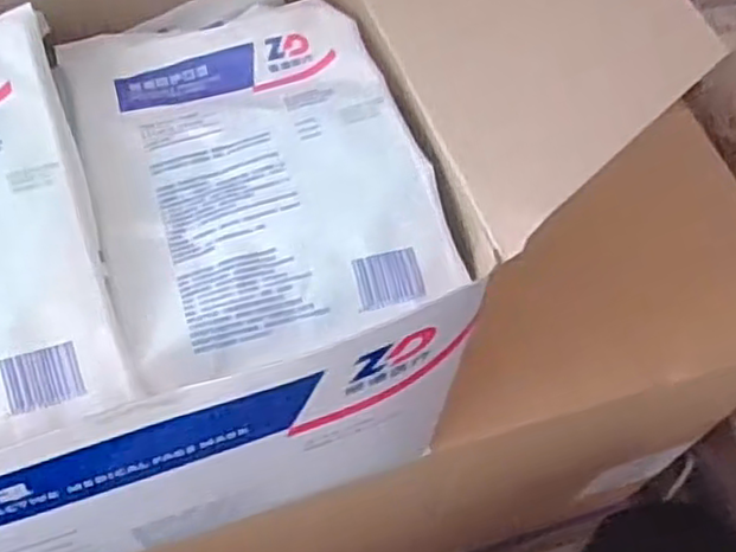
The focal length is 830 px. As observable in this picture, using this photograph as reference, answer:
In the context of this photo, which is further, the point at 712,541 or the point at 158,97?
the point at 712,541

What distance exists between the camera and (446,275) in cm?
30.5

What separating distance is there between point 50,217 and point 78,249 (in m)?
0.016

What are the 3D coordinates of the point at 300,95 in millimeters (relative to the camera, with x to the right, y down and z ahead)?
(-28, -74, 339)

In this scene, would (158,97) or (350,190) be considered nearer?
(350,190)

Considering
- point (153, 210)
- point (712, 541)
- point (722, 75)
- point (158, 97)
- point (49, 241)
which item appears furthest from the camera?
point (722, 75)

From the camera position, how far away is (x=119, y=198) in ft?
1.018

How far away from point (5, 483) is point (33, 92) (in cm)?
14.3

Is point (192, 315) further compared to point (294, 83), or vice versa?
point (294, 83)

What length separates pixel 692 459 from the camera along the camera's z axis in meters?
0.821

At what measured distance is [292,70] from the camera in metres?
0.355

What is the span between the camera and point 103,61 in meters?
0.357

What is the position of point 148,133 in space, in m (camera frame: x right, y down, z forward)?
(-0.089, -0.058, 0.329)

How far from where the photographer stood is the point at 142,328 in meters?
0.280

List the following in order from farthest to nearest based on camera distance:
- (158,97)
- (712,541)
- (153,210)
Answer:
(712,541) → (158,97) → (153,210)

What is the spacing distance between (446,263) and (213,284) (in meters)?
0.085

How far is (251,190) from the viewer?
31.3 centimetres

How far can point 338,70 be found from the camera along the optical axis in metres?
0.349

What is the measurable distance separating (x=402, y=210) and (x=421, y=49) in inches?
2.69

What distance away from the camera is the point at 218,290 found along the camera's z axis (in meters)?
0.289

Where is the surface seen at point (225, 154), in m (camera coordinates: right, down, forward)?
(-0.056, -0.048, 0.323)

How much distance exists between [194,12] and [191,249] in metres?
0.140
